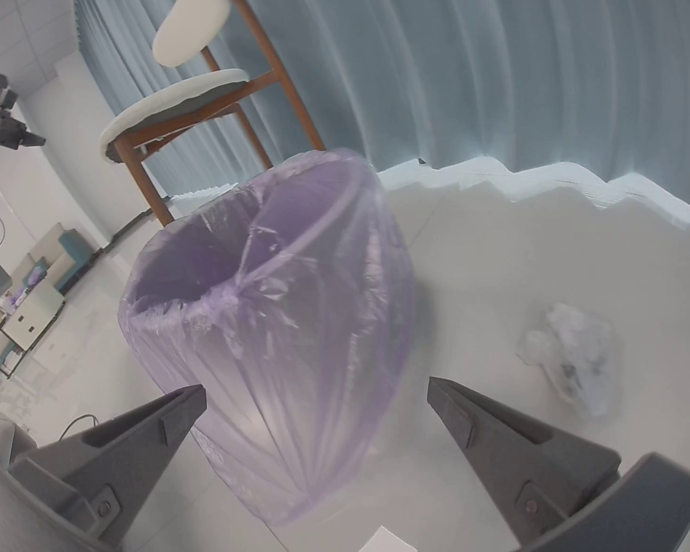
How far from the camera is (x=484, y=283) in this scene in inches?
13.51

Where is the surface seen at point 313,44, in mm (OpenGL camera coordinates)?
(-77, 692, -545)

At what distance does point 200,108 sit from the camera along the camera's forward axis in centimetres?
44.6

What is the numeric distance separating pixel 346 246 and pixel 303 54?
787 millimetres

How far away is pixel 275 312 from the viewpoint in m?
0.10

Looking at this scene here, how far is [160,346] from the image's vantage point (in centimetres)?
10.2

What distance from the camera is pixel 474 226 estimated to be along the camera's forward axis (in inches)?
17.34

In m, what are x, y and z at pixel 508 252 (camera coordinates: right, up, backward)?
(0.276, 0.037, -0.367)

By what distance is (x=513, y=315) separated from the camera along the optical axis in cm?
29.0

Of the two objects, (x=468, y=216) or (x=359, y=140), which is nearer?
(x=468, y=216)

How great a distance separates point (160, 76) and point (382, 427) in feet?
6.03

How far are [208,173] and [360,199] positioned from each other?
1.82 metres

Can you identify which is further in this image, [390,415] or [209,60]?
[209,60]

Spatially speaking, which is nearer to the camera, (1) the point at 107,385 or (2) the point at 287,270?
(2) the point at 287,270

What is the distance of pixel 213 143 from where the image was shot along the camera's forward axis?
1.15 metres

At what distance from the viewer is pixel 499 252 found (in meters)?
0.37

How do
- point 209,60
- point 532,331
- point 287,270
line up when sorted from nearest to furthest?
1. point 287,270
2. point 532,331
3. point 209,60

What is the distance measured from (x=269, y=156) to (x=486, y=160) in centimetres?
77.5

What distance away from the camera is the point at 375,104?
573 millimetres

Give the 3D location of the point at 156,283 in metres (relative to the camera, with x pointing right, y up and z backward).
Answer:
(-0.161, -0.007, -0.171)

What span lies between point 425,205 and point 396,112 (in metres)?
0.29

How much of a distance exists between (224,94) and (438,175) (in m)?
0.60

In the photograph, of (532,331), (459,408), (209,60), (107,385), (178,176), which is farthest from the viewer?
(178,176)
